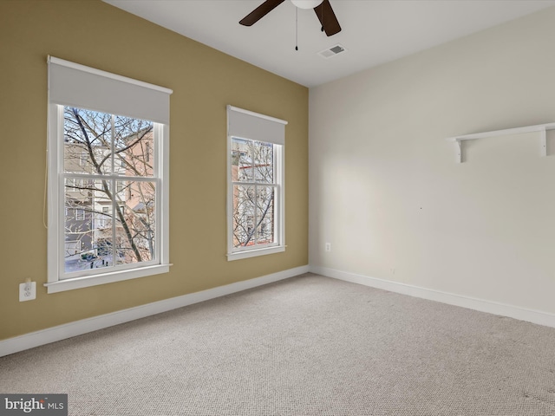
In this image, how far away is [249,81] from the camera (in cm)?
385

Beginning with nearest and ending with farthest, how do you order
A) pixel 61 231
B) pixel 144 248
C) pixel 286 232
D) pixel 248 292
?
pixel 61 231 → pixel 144 248 → pixel 248 292 → pixel 286 232

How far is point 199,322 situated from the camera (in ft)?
9.18

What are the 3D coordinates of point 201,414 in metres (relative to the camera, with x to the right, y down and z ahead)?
(-0.39, 1.07, 1.61)

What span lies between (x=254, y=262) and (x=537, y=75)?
343 centimetres

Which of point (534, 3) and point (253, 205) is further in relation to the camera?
point (253, 205)

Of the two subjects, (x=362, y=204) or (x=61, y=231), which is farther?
(x=362, y=204)

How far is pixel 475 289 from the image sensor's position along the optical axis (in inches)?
124

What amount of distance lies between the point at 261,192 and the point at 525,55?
304 centimetres

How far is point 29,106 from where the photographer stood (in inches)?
90.7

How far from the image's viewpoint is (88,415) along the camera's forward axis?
5.25 ft

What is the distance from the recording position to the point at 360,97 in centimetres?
408

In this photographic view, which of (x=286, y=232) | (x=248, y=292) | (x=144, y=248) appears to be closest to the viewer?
(x=144, y=248)

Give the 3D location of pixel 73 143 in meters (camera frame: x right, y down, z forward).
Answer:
(-1.69, -0.53, 2.56)

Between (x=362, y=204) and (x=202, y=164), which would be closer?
(x=202, y=164)

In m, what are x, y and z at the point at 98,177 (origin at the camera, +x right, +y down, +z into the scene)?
(-1.53, -0.26, 2.66)

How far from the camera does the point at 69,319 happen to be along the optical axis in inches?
98.7

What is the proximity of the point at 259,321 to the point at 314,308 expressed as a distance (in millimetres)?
646

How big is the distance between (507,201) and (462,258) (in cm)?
71

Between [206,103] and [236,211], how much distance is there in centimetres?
130

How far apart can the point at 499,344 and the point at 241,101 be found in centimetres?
345

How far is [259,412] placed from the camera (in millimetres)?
1635

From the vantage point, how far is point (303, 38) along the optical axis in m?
3.23
